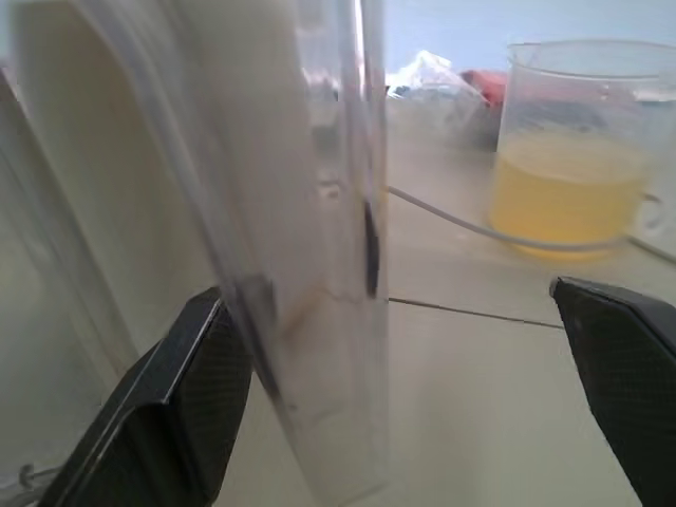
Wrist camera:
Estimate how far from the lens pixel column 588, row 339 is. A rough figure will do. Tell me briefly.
Pixel column 588, row 339 is at a depth of 3 inches.
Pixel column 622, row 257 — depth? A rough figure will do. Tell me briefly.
The range from the camera to pixel column 622, row 257 is 10 inches.
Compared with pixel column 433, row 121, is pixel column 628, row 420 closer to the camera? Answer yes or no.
yes
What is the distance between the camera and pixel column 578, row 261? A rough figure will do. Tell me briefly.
In camera coordinates, pixel column 578, row 261 has a depth of 10 inches.
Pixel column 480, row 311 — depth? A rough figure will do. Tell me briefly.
The camera sees pixel column 480, row 311 at a depth of 8 inches.
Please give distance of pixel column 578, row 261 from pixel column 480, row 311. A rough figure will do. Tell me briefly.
The distance from pixel column 578, row 261 to pixel column 480, row 311 is 3 inches.
